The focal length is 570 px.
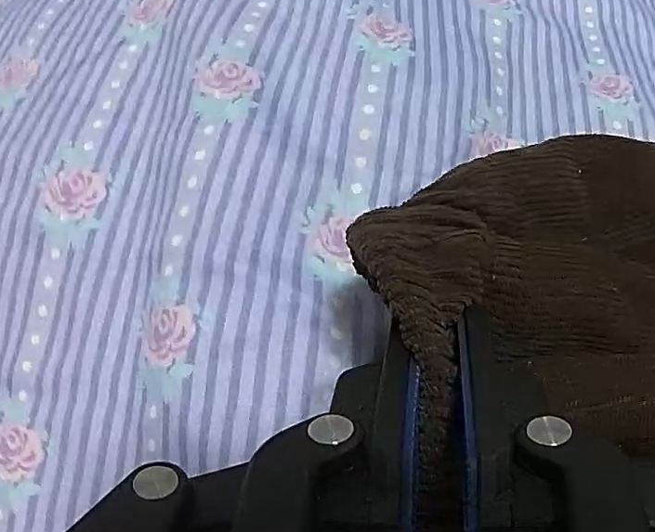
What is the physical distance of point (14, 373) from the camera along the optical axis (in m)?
0.16

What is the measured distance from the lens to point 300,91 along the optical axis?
0.20m

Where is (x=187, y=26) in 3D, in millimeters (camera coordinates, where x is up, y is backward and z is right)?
(95, -216, -61)

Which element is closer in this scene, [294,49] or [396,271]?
[396,271]

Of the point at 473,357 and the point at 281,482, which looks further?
the point at 473,357

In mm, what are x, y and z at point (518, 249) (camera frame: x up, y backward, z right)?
(3, -122, 42)

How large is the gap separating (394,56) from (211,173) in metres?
0.09

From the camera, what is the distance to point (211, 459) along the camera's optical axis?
153mm

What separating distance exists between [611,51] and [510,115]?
0.07 m

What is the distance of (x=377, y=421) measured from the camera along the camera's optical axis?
8.5cm

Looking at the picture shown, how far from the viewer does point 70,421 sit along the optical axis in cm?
15.6

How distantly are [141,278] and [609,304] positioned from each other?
13.4 centimetres

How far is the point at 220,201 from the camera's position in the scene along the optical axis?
0.605 ft

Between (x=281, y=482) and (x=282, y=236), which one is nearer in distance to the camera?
(x=281, y=482)

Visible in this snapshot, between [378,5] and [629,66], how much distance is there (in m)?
0.12

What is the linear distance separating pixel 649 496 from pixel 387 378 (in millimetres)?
47

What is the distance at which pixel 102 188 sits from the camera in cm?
18.6

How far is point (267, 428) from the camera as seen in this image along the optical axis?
156 mm

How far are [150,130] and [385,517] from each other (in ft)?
0.54

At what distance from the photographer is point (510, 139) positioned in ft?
0.65

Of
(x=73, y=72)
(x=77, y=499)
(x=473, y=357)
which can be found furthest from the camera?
(x=73, y=72)

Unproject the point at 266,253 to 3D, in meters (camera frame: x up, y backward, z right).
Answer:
(0.004, -0.178, -0.019)

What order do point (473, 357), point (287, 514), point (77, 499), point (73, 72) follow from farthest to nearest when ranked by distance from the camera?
point (73, 72), point (77, 499), point (473, 357), point (287, 514)
